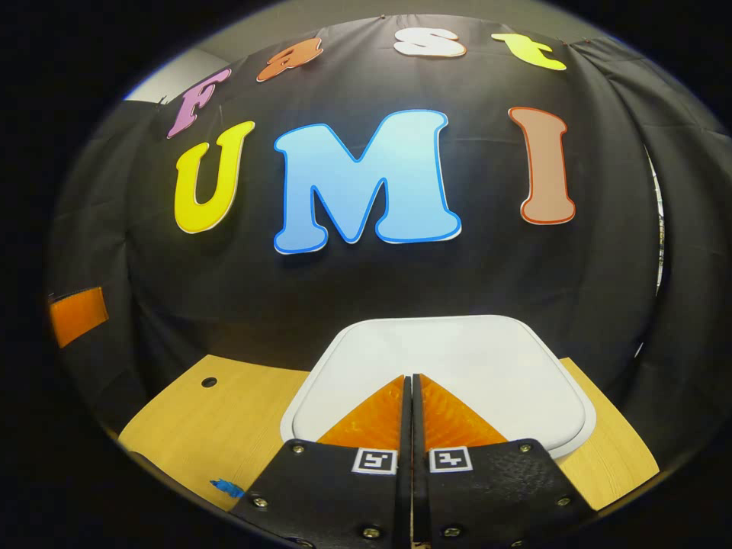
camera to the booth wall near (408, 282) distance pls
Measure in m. 0.428 metres.
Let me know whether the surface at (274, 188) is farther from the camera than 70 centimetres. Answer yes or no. No.
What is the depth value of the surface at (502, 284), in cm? 40.8 centimetres.
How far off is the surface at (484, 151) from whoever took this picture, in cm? 34.4 centimetres.
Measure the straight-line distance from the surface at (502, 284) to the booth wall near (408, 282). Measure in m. 0.183 metres.
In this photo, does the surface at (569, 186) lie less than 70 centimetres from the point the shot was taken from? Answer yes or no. Yes.
